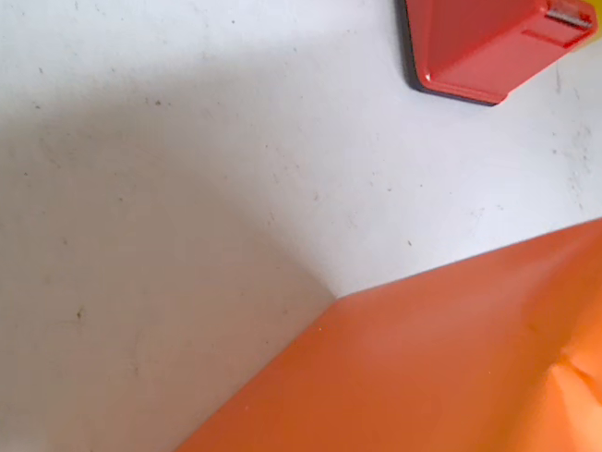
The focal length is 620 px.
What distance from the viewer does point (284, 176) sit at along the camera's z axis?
23.1 cm

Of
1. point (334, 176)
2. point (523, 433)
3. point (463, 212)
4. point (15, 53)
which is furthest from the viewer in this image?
point (463, 212)

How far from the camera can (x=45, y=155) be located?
186 millimetres

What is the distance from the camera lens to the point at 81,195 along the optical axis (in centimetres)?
18.9

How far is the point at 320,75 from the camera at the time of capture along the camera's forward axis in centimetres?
25.2

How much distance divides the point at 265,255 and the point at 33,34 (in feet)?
0.319

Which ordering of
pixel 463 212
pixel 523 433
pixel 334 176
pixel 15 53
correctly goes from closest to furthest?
1. pixel 523 433
2. pixel 15 53
3. pixel 334 176
4. pixel 463 212

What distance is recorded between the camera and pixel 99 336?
7.23 inches

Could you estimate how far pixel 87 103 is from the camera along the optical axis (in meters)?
0.196

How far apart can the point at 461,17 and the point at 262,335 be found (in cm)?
14.9

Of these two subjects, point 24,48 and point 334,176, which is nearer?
point 24,48

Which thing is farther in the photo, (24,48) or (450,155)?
(450,155)

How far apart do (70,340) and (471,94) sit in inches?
8.01

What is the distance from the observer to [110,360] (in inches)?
7.24

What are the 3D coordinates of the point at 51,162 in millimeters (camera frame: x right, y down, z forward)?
(-73, -17, 186)

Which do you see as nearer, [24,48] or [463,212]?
[24,48]

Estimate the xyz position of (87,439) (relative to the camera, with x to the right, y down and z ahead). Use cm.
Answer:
(-5.9, 5.6, 17.6)

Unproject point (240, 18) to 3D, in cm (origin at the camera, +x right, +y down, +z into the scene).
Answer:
(-2.2, -7.3, 23.5)

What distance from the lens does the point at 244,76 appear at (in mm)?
231

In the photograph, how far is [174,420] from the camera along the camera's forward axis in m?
0.190

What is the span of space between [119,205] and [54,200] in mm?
18

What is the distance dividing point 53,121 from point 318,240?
0.321 feet

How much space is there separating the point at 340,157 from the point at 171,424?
115mm
